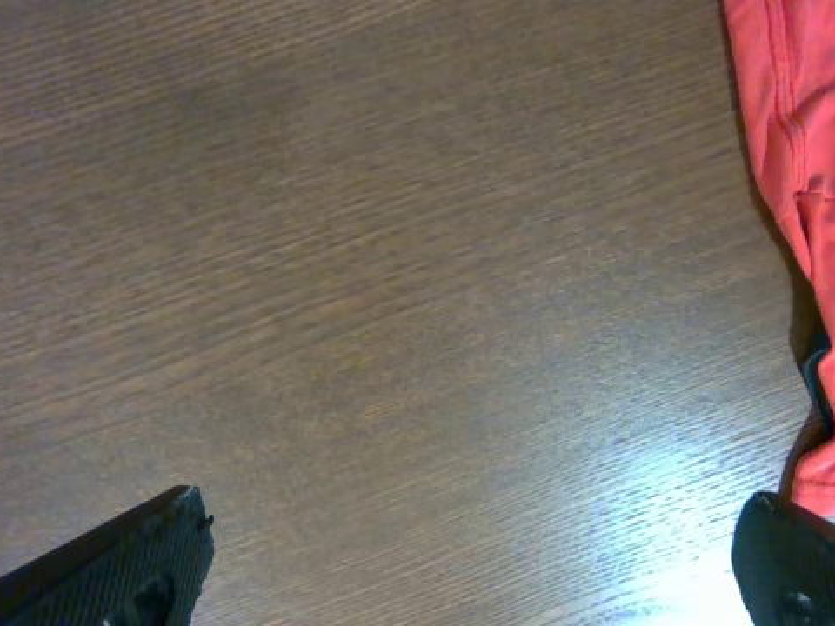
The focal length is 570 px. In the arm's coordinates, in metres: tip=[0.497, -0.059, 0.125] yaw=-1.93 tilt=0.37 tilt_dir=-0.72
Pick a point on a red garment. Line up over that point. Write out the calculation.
Red garment: at (799, 37)
Going straight down, the gripper lands at: (428, 372)
Error right in the image ≈ 0.148 m
Error up in the image ≈ 0.134 m
Image right, in the arm's axes = (cos(yaw), sin(yaw)) = (cos(-1.93), sin(-1.93)) = (-0.352, -0.936)
Image up, in the arm's axes = (-sin(yaw), cos(yaw)) = (0.936, -0.352)
Move = error right · image right + error up · image up = 0.148 · (-0.352, -0.936) + 0.134 · (0.936, -0.352) = (0.073, -0.186) m
New position = tip + move = (0.497, -0.059) + (0.073, -0.186) = (0.570, -0.245) m
Length of the move = √(0.073² + (-0.186)²) = 0.200 m
Lined up before moving (within 0.02 m)? 0.200 ≥ 0.02, so no
